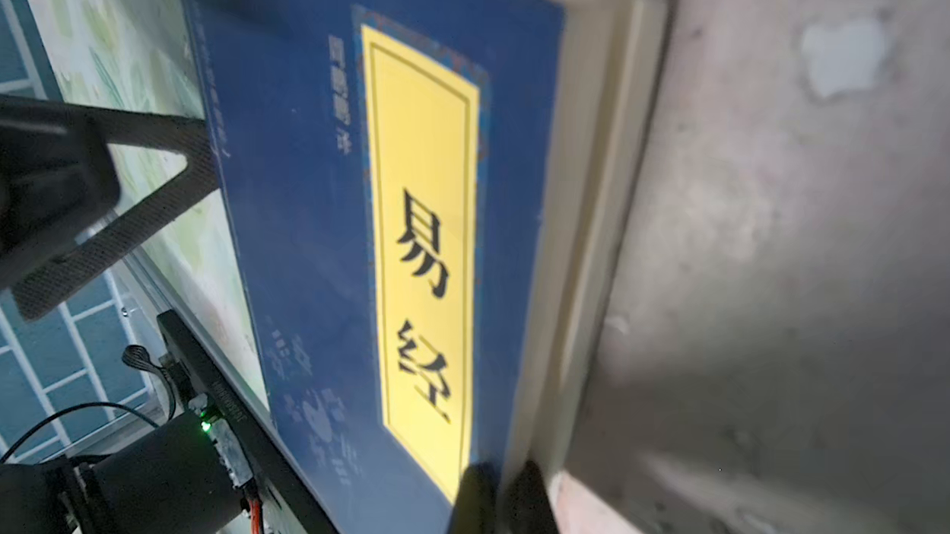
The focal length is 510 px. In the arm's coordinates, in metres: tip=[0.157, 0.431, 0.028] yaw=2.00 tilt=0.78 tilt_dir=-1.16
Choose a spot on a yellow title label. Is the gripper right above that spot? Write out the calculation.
Yellow title label: pixel (420, 96)
Spot straight below the gripper: (539, 441)
Offset right in the picture ≈ -0.014 m
Offset up in the picture ≈ 0.066 m
Picture right, in the arm's axes = (cos(yaw), sin(yaw)) = (cos(2.00), sin(2.00)) = (-0.416, 0.909)
Picture up, in the arm's axes = (-sin(yaw), cos(yaw)) = (-0.909, -0.416)
Move = offset right × picture right + offset up × picture up = -0.014 × (-0.416, 0.909) + 0.066 × (-0.909, -0.416) = (-0.054, -0.040) m
Target = tip + move = (0.157, 0.431) + (-0.054, -0.040) = (0.103, 0.391) m
Length of the move = √((-0.054)² + (-0.040)²) = 0.067 m
Lined up (within 0.02 m)? 0.067 ≥ 0.02, so no
